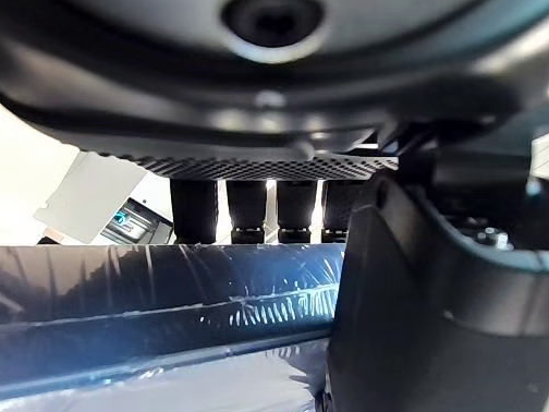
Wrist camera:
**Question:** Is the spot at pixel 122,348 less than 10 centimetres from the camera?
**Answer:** yes

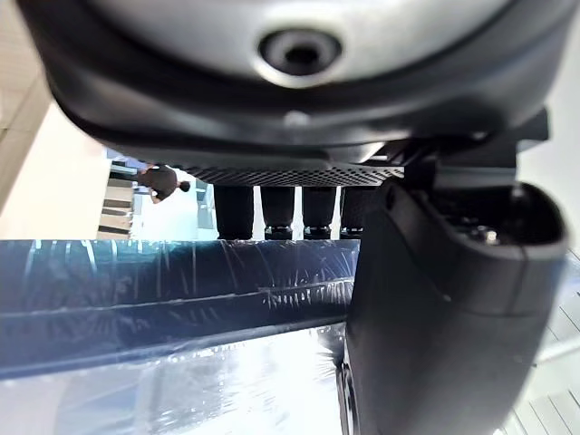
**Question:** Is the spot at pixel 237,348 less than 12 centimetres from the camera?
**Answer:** yes

